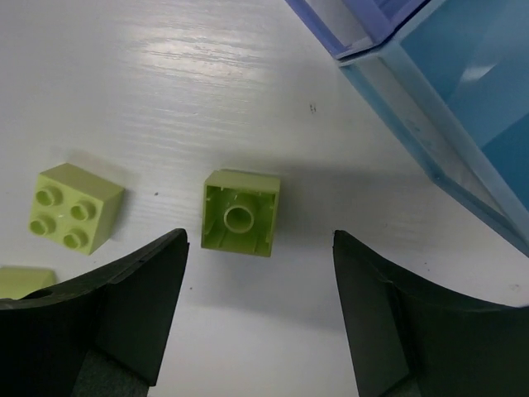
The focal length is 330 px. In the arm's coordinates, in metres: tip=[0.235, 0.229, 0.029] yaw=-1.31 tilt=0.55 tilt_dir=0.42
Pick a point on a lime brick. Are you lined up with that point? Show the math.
Lime brick: pixel (19, 281)
Where the gripper would land: (259, 237)
Error right in the image: about -0.133 m
Error up in the image: about -0.035 m
Image right, in the arm's axes = (cos(yaw), sin(yaw)) = (cos(-1.31), sin(-1.31)) = (0.258, -0.966)
Image up, in the arm's axes = (-sin(yaw), cos(yaw)) = (0.966, 0.258)
Move = error right * image right + error up * image up = -0.133 * (0.258, -0.966) + (-0.035) * (0.966, 0.258) = (-0.068, 0.119) m
New position = tip + move = (0.235, 0.229) + (-0.068, 0.119) = (0.167, 0.348) m
Length of the move = sqrt((-0.068)^2 + 0.119^2) = 0.137 m
Lined up (within 0.02 m)? 0.137 >= 0.02, so no
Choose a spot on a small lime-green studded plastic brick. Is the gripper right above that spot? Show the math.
Small lime-green studded plastic brick: pixel (76, 203)
Where the gripper would land: (259, 237)
Error right in the image: about -0.080 m
Error up in the image: about 0.017 m
Image right, in the arm's axes = (cos(yaw), sin(yaw)) = (cos(-1.31), sin(-1.31)) = (0.258, -0.966)
Image up, in the arm's axes = (-sin(yaw), cos(yaw)) = (0.966, 0.258)
Move = error right * image right + error up * image up = -0.080 * (0.258, -0.966) + 0.017 * (0.966, 0.258) = (-0.004, 0.082) m
New position = tip + move = (0.235, 0.229) + (-0.004, 0.082) = (0.231, 0.311) m
Length of the move = sqrt((-0.004)^2 + 0.082^2) = 0.082 m
Lined up (within 0.02 m)? 0.082 >= 0.02, so no
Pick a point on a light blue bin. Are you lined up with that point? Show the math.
Light blue bin: pixel (447, 84)
Where the gripper would land: (259, 237)
Error right in the image: about 0.078 m
Error up in the image: about 0.066 m
Image right, in the arm's axes = (cos(yaw), sin(yaw)) = (cos(-1.31), sin(-1.31)) = (0.258, -0.966)
Image up, in the arm's axes = (-sin(yaw), cos(yaw)) = (0.966, 0.258)
Move = error right * image right + error up * image up = 0.078 * (0.258, -0.966) + 0.066 * (0.966, 0.258) = (0.084, -0.058) m
New position = tip + move = (0.235, 0.229) + (0.084, -0.058) = (0.319, 0.171) m
Length of the move = sqrt(0.084^2 + (-0.058)^2) = 0.102 m
Lined up (within 0.02 m)? 0.102 >= 0.02, so no
